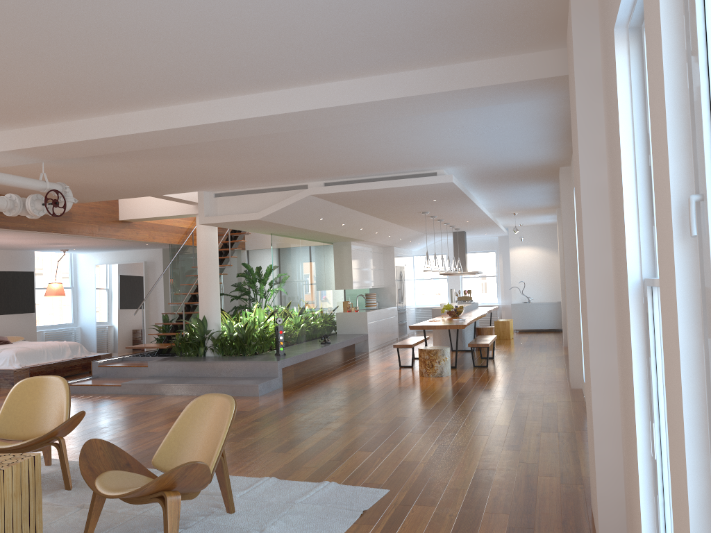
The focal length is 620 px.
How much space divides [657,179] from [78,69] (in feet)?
11.6

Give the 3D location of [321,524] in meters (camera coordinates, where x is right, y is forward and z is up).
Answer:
(-0.20, 3.52, -1.48)

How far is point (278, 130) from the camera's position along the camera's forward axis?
4913mm

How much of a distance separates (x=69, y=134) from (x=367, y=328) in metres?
8.28

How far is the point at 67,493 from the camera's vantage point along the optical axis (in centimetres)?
425

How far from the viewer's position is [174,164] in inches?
254

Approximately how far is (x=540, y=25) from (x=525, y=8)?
0.27m

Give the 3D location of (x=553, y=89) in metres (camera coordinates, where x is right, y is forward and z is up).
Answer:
(1.33, 4.15, 1.19)

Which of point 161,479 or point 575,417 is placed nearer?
point 161,479

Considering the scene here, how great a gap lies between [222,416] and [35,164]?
159 inches

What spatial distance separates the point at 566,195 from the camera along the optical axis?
7.54 metres

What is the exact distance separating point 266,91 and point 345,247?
8.30 meters

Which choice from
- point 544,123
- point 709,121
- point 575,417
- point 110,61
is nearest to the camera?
point 709,121

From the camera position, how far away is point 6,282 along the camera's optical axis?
12.1m

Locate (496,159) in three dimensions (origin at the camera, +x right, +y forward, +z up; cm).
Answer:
(159, 693, 120)

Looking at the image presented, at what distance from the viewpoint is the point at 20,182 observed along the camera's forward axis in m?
5.53

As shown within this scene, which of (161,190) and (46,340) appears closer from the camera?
(161,190)

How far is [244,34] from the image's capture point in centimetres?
346

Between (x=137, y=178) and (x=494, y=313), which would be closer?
(x=137, y=178)

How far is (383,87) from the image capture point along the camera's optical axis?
13.9 ft

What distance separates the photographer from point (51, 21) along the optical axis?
3.20 meters

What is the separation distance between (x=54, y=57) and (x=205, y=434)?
7.93ft

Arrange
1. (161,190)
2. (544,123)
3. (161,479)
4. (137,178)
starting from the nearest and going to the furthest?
1. (161,479)
2. (544,123)
3. (137,178)
4. (161,190)
